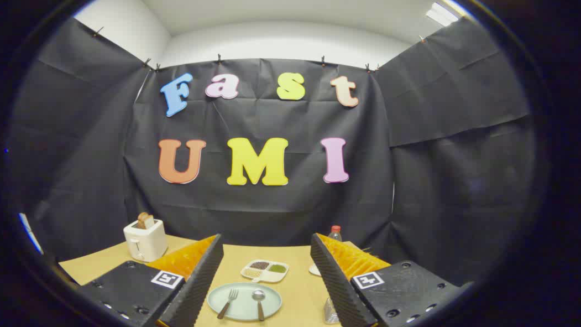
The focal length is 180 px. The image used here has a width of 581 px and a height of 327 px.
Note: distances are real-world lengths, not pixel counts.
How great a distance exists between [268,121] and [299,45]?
0.964 metres

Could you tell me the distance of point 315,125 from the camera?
3.678 ft

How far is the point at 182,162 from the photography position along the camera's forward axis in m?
0.920

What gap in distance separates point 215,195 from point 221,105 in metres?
0.643

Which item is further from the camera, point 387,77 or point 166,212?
point 387,77

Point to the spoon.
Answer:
(258, 297)

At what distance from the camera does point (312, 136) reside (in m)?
1.107

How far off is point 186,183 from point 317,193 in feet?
2.574

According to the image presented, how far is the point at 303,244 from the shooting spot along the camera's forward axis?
0.999 metres

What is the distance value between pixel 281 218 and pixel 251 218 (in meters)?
0.170

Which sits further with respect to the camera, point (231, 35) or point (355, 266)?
point (231, 35)

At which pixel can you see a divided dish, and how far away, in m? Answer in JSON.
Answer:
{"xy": [265, 270], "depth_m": 0.551}

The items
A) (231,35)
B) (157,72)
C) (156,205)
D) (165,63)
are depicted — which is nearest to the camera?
(156,205)

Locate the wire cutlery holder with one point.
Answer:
(330, 312)

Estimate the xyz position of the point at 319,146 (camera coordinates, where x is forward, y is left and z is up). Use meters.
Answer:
(1.099, -0.180, 0.121)

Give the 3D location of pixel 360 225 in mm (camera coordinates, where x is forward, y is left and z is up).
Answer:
(1039, -468, -464)

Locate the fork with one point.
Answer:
(230,297)

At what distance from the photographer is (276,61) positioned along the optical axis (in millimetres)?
1151

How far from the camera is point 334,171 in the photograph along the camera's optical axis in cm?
107.5

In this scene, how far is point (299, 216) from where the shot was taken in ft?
3.342

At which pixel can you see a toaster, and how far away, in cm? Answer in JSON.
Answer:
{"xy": [145, 239], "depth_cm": 40.1}

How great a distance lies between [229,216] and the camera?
36.96 inches
